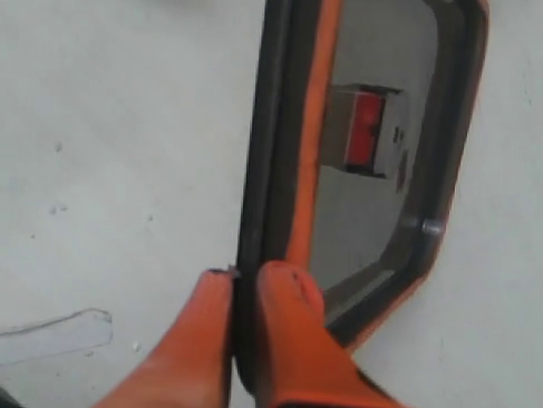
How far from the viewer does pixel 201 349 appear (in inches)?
3.31

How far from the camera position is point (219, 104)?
263mm

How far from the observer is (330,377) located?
7.9cm

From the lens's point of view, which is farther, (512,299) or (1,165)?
(512,299)

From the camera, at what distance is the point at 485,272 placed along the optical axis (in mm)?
361

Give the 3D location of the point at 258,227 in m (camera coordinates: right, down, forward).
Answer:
(-0.003, 0.005, 0.114)

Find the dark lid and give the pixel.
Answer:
[372, 40]

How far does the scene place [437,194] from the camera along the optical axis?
1.038ft

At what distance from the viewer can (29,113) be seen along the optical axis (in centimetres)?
23.1

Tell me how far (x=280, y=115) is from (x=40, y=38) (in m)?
0.16

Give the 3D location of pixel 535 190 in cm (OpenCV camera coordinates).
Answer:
(16.8, -1.0, 36.1)

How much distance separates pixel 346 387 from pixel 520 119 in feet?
1.02

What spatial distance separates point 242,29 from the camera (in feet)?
0.85

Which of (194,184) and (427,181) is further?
(427,181)

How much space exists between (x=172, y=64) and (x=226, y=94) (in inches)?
1.19

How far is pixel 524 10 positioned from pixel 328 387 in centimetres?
31.8

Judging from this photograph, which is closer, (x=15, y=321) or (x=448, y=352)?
(x=15, y=321)

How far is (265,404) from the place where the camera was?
76 millimetres
